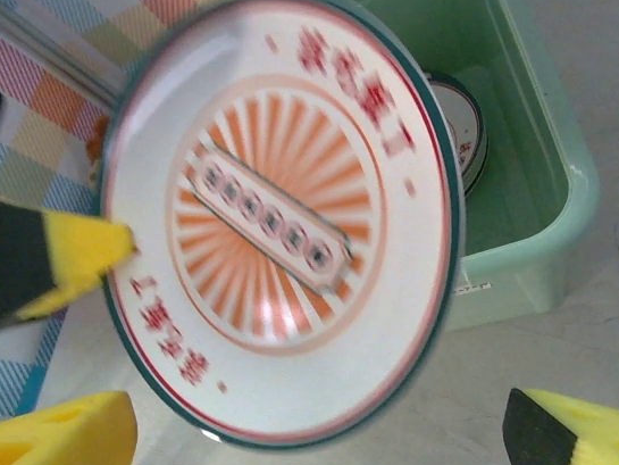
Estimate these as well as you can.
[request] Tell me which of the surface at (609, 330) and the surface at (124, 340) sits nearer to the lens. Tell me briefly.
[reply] The surface at (124, 340) is nearer.
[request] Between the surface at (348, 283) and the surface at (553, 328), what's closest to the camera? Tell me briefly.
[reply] The surface at (348, 283) is nearer.
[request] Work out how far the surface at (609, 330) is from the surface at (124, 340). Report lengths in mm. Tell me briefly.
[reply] roughly 367 mm
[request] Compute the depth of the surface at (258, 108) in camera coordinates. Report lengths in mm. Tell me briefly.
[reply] The camera is 184 mm from the surface at (258, 108).
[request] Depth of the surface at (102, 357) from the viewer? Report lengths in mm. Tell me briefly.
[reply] The surface at (102, 357) sits about 678 mm away.
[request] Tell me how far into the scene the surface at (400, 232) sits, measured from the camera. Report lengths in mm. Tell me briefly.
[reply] Depth: 149 mm.
